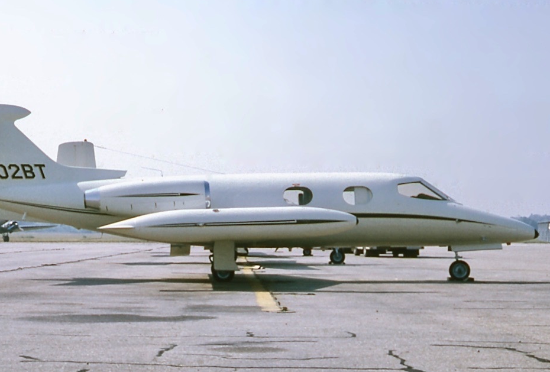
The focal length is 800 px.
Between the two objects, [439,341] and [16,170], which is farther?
[16,170]

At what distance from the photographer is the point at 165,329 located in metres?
11.6

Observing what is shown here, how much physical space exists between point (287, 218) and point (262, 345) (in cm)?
1145

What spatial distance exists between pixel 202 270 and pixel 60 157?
24.3 ft

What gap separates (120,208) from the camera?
77.7ft

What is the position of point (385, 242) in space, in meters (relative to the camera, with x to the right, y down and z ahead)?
(3.29, 1.70, 24.08)

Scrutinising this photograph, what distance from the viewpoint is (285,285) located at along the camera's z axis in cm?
2145

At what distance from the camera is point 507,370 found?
328 inches

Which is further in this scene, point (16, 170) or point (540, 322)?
point (16, 170)

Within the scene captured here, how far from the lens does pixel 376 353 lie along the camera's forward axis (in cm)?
941

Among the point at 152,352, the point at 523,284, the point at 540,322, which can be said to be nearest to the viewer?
the point at 152,352

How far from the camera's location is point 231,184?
23708mm

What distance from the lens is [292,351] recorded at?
952cm

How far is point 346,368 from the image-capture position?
8371 mm

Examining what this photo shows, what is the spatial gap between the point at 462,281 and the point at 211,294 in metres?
8.51

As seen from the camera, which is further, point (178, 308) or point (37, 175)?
point (37, 175)

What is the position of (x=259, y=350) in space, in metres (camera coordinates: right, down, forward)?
(-0.18, 1.97, 9.60)

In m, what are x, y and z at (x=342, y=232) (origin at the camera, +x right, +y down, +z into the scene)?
(1.92, 1.33, 22.86)

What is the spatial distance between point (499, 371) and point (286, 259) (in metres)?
32.3

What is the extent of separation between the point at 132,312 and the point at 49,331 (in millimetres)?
2940

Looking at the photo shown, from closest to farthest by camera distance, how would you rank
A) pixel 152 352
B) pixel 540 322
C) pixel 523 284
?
pixel 152 352 < pixel 540 322 < pixel 523 284

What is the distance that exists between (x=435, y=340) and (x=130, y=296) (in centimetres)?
884

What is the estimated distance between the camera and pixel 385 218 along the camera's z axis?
77.2 ft
